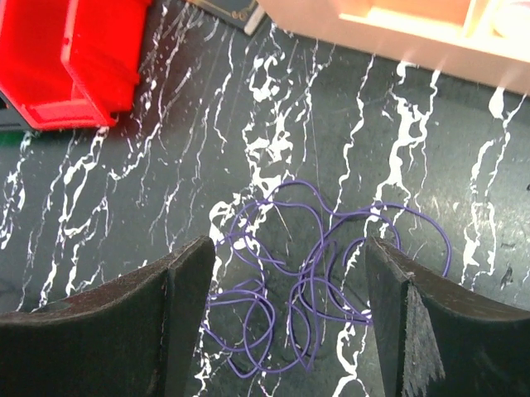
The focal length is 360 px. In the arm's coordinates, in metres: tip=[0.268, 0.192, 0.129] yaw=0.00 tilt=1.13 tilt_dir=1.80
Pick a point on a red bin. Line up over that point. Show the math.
Red bin: pixel (45, 36)
Spot straight below the gripper: (363, 257)
Error right in the image ≈ -0.320 m
Error up in the image ≈ 0.238 m
Image right, in the arm's axes = (cos(yaw), sin(yaw)) = (cos(0.00), sin(0.00)) = (1.000, 0.000)
Image up, in the arm's axes = (-sin(yaw), cos(yaw)) = (0.000, 1.000)
Move = error right × image right + error up × image up = -0.320 × (1.000, 0.000) + 0.238 × (0.000, 1.000) = (-0.320, 0.238) m
Target = tip + move = (0.268, 0.192) + (-0.320, 0.238) = (-0.052, 0.430) m
Distance to move = √((-0.320)² + 0.238²) = 0.399 m
Lined up to begin with (within 0.02 m)? 0.399 ≥ 0.02, so no
